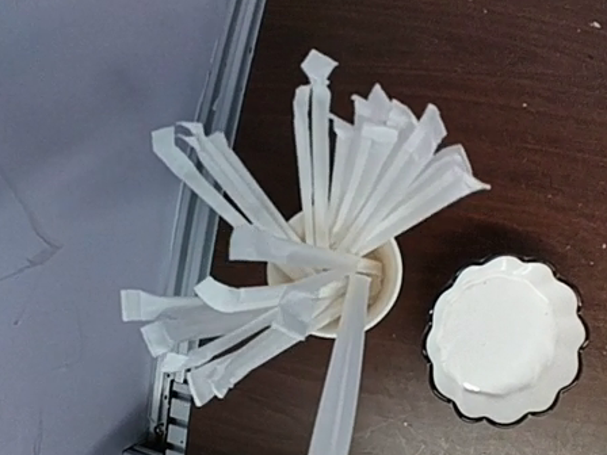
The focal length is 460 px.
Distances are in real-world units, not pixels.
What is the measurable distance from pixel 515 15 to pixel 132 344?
1.686 feet

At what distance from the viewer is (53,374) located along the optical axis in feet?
1.016

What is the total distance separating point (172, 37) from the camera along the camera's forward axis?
0.408 meters

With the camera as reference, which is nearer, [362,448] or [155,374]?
[362,448]

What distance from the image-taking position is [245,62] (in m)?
0.452

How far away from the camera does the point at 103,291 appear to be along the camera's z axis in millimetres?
368

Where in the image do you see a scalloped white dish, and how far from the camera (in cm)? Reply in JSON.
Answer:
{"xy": [506, 340], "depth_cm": 35.8}

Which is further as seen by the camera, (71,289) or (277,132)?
(277,132)

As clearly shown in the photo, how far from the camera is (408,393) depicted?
37.7 cm

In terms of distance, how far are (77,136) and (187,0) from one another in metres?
0.202

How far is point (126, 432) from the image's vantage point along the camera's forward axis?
0.421 meters

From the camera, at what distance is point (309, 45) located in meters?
0.440

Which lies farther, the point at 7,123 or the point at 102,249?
the point at 102,249

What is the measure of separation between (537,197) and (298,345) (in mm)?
257

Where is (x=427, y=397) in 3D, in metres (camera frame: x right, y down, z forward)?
(0.110, 0.149, 0.374)

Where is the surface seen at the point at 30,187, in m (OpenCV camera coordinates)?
(-0.185, -0.029, 0.271)

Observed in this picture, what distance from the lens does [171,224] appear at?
46.3 centimetres

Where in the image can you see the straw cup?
[388, 293]

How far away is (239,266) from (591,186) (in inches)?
13.52
